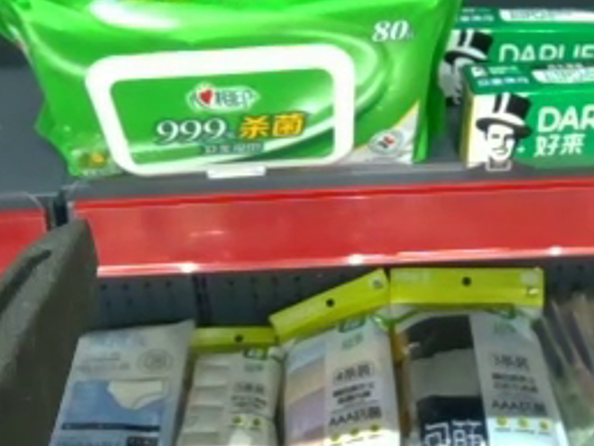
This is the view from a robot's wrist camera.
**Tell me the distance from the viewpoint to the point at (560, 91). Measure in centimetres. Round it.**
38 centimetres

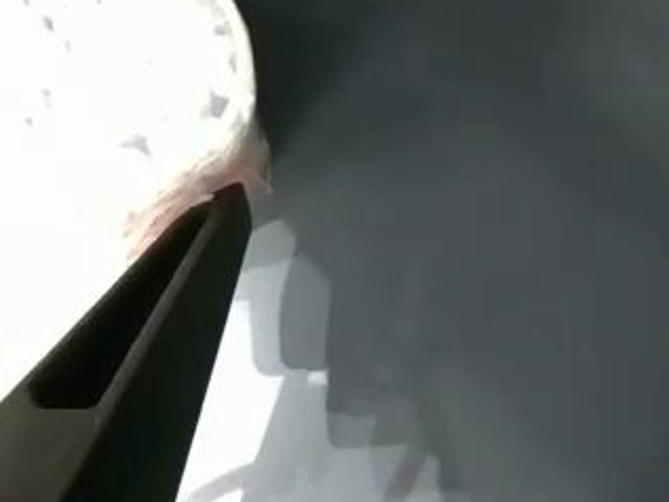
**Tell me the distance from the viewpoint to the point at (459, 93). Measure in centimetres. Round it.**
21 centimetres

